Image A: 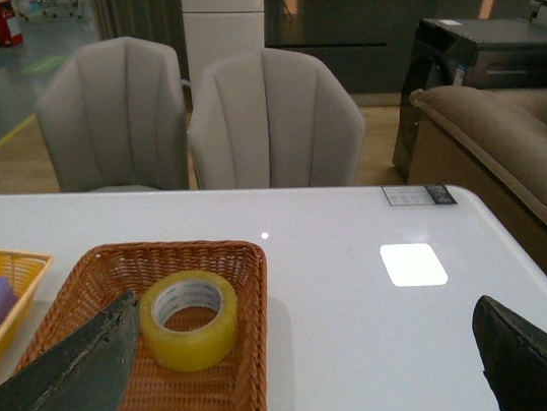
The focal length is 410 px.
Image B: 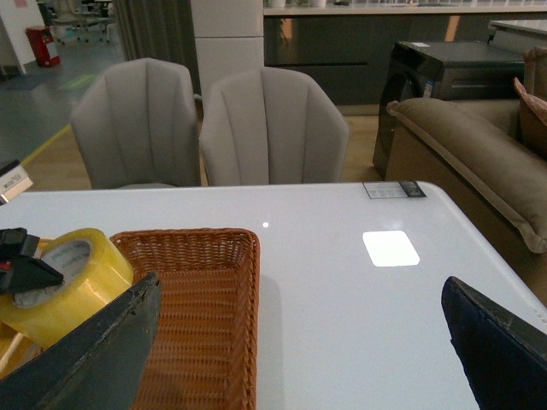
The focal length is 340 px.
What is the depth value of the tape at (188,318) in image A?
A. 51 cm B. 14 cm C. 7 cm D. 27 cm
A.
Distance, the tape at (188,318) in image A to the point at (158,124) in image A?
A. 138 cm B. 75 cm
B.
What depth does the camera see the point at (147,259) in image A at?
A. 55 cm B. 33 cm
A.
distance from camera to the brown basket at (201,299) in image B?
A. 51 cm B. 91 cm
A.
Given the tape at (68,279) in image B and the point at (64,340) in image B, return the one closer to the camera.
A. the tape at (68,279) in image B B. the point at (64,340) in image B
B.
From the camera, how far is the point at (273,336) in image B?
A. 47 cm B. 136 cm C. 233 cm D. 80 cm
A.
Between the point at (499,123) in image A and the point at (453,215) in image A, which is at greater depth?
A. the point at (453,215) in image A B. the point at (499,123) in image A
B.
